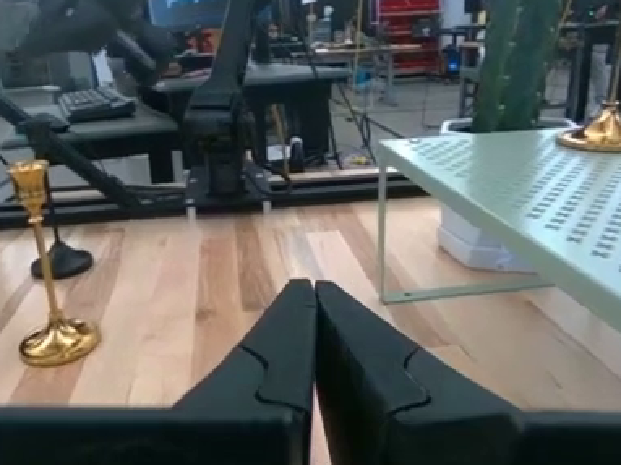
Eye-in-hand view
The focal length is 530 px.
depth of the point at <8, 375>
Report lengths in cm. 40.0cm
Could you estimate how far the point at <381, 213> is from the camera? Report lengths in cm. 46.7cm
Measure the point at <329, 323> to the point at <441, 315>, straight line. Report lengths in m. 0.413m
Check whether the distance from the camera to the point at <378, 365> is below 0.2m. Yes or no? Yes
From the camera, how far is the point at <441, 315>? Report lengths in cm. 47.9cm
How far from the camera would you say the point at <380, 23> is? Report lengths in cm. 431.7cm
